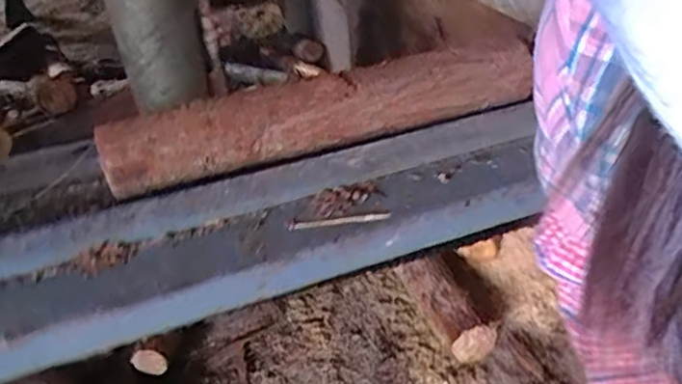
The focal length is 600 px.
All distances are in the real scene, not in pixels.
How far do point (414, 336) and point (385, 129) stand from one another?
3.559ft

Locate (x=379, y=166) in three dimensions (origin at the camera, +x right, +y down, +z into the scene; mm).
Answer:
(42, -28, 660)

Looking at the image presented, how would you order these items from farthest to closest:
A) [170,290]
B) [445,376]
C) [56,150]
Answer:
[445,376] → [56,150] → [170,290]

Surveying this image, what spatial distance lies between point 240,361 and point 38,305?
113.2 centimetres

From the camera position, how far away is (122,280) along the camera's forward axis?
1.794 feet

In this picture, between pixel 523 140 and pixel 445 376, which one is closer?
pixel 523 140

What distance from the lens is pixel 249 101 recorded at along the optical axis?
64.5 centimetres

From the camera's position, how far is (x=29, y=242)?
558 millimetres

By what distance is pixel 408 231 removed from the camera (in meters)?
0.603

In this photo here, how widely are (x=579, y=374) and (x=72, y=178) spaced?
4.375 ft

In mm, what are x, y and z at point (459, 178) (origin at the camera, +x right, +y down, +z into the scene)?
(128, -15, 653)

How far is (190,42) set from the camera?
130.0cm

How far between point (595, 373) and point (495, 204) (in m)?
0.231

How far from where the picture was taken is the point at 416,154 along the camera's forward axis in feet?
2.215

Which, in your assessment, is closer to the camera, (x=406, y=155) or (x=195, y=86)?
(x=406, y=155)

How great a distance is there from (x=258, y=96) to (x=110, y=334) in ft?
0.915

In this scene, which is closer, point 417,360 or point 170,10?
point 170,10

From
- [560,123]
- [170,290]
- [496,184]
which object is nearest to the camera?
[560,123]

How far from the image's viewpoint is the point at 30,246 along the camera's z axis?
55.7cm

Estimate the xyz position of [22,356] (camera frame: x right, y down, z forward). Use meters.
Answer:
(-0.263, 0.136, 0.499)

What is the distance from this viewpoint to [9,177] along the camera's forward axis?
0.674 m

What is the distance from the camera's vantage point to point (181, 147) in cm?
62.5

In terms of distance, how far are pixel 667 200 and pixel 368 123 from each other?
51.3cm
